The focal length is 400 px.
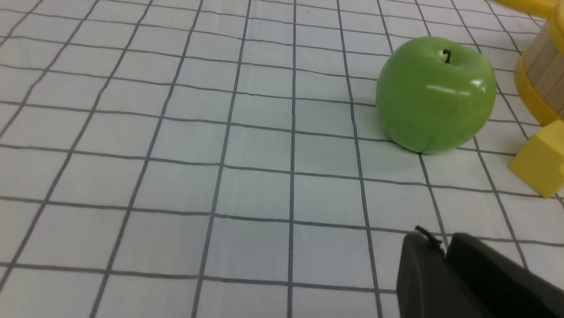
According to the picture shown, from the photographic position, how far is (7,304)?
0.199 metres

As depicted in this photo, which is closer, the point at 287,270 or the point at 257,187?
the point at 287,270

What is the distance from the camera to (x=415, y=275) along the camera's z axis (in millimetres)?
97

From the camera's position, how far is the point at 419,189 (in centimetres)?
28.5

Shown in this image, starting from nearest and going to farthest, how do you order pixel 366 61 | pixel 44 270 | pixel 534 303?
pixel 534 303
pixel 44 270
pixel 366 61

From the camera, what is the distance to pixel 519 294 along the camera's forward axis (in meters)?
0.087

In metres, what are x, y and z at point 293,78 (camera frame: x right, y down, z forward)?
(0.009, -0.076, 0.357)

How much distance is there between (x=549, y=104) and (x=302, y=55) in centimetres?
22.4

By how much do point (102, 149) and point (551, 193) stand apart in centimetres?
32.1

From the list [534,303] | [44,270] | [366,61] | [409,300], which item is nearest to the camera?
[534,303]

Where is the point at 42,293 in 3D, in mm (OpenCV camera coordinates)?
(-124, 66, 205)

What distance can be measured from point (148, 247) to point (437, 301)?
0.599ft

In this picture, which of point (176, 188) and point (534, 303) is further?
point (176, 188)

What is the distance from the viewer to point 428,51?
27.2 centimetres

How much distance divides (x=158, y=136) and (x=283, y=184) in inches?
3.86

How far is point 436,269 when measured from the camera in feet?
0.312

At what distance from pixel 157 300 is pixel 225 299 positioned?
35 millimetres

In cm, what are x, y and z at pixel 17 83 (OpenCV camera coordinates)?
(-20.7, -6.3, 31.1)

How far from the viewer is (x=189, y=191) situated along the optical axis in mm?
259

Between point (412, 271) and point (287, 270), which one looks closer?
point (412, 271)

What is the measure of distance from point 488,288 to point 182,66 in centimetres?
31.3

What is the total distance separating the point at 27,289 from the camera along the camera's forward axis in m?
0.205

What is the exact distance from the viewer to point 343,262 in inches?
9.37
